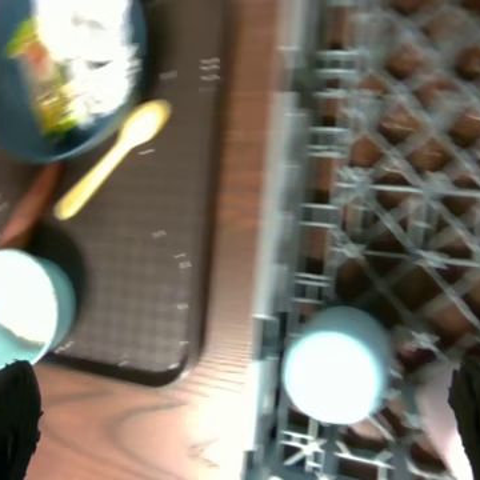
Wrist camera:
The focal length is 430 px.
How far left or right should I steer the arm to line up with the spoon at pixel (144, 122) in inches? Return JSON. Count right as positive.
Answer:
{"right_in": -3.7}
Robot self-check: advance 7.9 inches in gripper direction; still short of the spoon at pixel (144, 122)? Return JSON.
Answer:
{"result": true}
